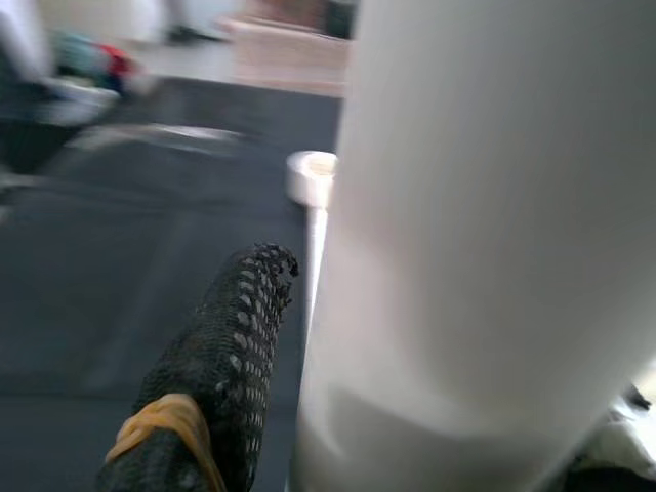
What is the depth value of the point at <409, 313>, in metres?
In this image, the depth of the point at <409, 313> is roughly 0.070 m.
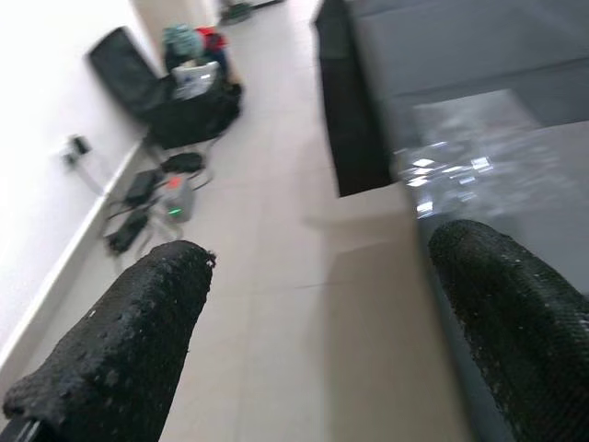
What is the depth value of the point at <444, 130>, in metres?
In this image, the depth of the point at <444, 130> is roughly 0.225 m.
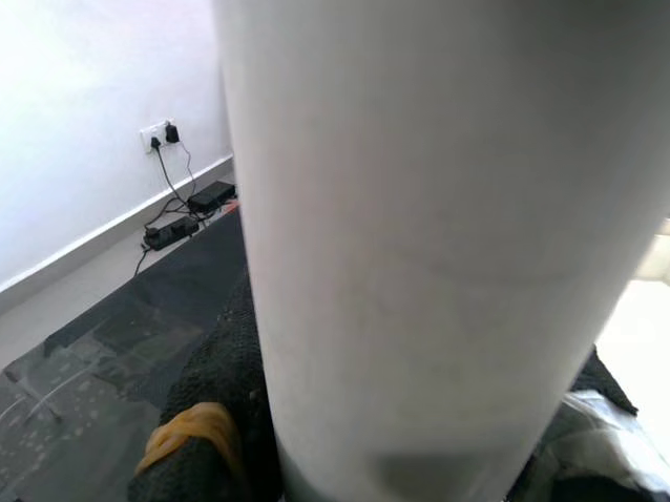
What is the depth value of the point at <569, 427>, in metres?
In this image, the depth of the point at <569, 427> is roughly 0.062 m.
